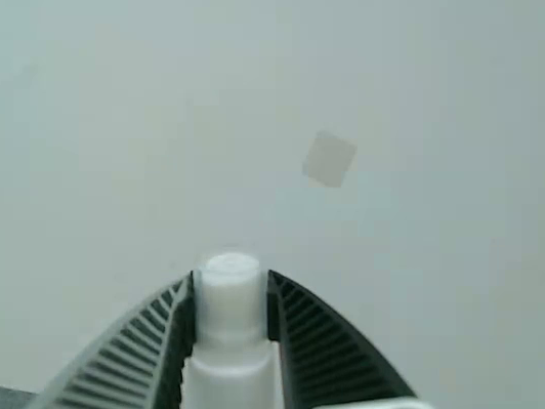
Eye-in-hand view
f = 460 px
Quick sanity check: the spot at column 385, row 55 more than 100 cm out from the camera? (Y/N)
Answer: N
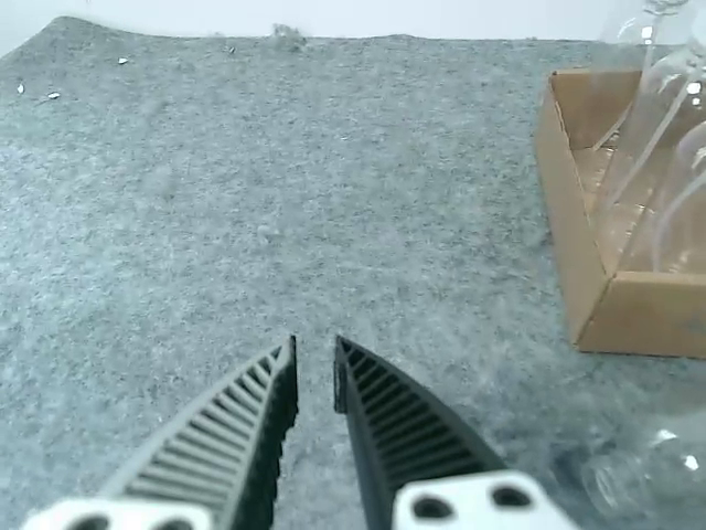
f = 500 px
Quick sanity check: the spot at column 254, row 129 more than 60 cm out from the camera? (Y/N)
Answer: N
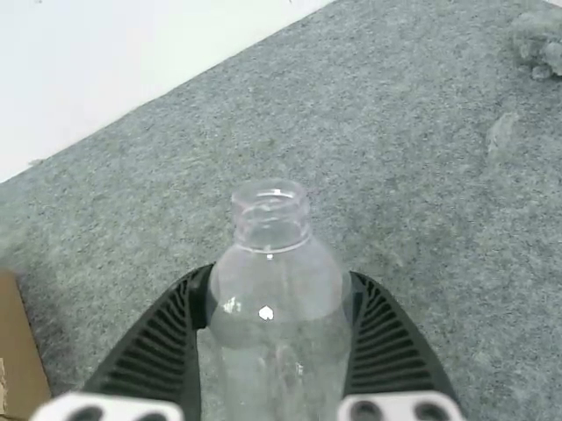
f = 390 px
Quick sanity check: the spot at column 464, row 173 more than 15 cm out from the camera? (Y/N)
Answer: Y
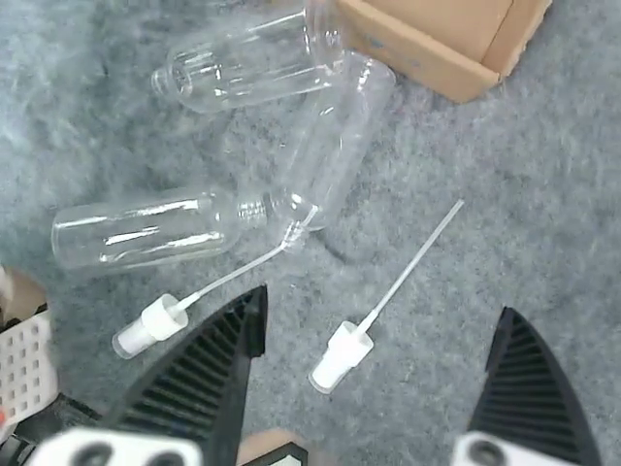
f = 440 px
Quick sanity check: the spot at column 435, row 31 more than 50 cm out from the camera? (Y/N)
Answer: N
